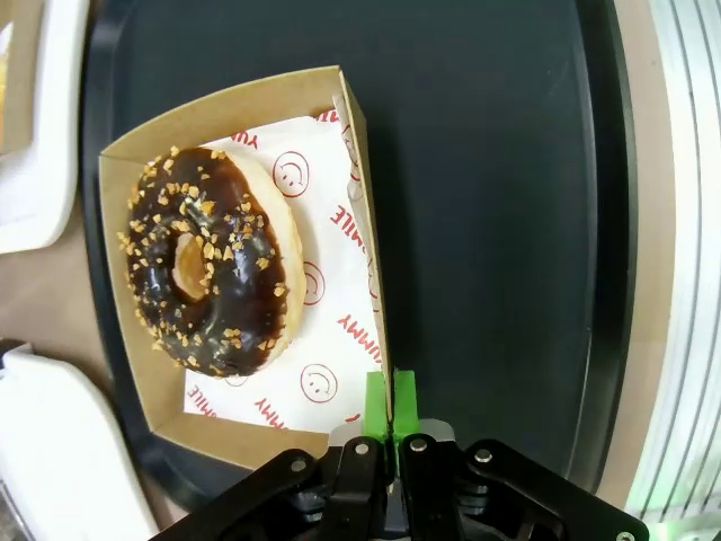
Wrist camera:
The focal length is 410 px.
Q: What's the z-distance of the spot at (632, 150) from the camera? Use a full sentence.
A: The estimated depth of the spot at (632, 150) from the camera is 5.3 in.
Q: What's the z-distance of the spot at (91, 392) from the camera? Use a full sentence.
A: From the viewpoint of this photo, the spot at (91, 392) is 7.9 in away.
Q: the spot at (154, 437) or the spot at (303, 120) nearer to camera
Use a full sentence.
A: In this photo, of the spot at (154, 437) and the spot at (303, 120), the one closer to the camera is the spot at (303, 120).
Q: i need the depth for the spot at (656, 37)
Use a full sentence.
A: From the look of it, the spot at (656, 37) is 5.0 in from the camera.
